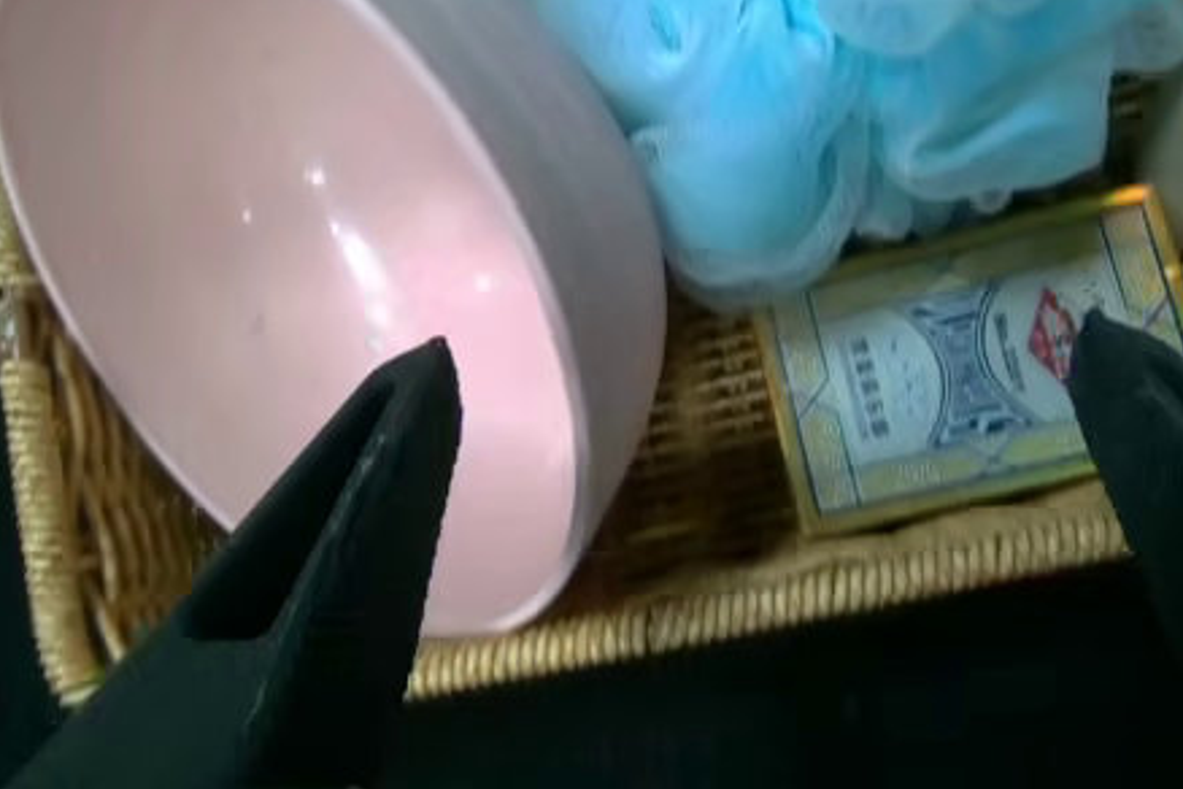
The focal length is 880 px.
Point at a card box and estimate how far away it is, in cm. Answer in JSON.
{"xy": [968, 358], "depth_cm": 19.9}
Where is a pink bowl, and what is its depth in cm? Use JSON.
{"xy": [306, 228], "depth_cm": 20.2}
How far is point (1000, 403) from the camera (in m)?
0.20
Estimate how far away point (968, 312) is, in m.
0.20
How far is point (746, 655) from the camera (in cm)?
22.6
